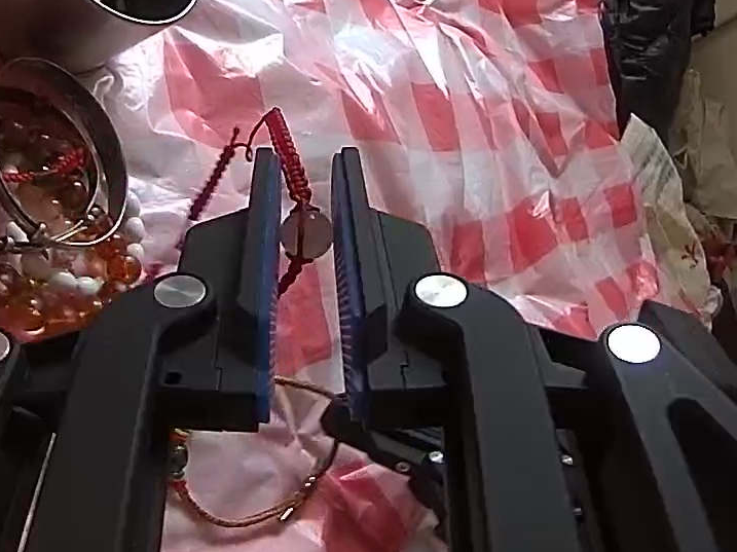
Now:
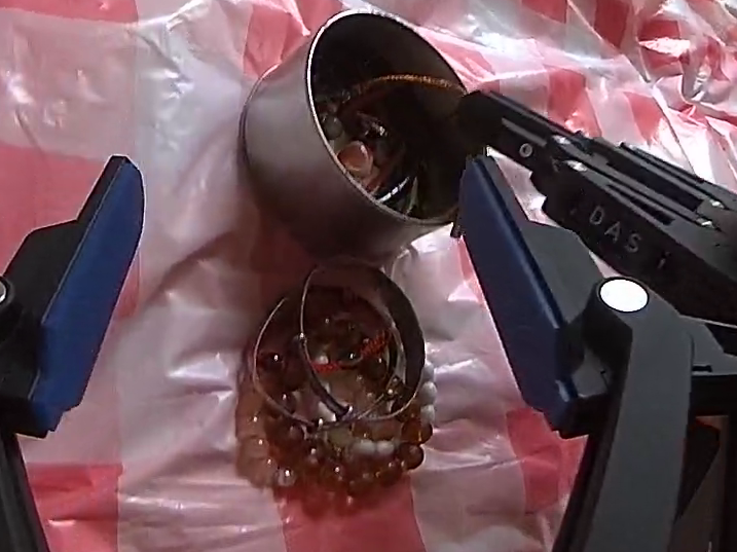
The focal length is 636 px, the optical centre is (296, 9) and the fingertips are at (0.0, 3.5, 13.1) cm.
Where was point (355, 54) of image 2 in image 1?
out of view
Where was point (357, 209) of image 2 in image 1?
out of view
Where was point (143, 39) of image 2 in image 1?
out of view
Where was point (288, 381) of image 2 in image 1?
out of view
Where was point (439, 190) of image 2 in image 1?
[145, 6]
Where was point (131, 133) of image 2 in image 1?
out of view
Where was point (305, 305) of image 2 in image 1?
out of view
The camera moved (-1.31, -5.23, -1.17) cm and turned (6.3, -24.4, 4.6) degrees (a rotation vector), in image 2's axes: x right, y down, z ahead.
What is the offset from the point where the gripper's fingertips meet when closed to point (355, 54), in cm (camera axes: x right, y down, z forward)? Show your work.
In image 1: out of view, so can't triangulate
Estimated depth ≈ 28.3 cm
Right of the camera = (x - centre x) · depth / focal length = (355 - 296) · 28.3 / 636 = 2.6 cm
Down from the camera = (y - centre y) · depth / focal length = (54 - 9) · 28.3 / 636 = 2.0 cm
Offset = (right, down, depth) - fingertips = (2.6, 2.0, 28.3) - (0.0, 3.5, 13.1) = (2.6, -1.5, 15.2) cm
Between the fingers? no
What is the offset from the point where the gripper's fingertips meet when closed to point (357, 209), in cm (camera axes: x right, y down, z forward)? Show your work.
In image 1: out of view, so can't triangulate
Estimated depth ≈ 22.2 cm
Right of the camera ≈ 2.2 cm
Down from the camera ≈ 7.3 cm
Offset = (right, down, depth) - fingertips = (2.2, 7.3, 22.2) - (0.0, 3.5, 13.1) = (2.2, 3.8, 9.1) cm
Between the fingers? no
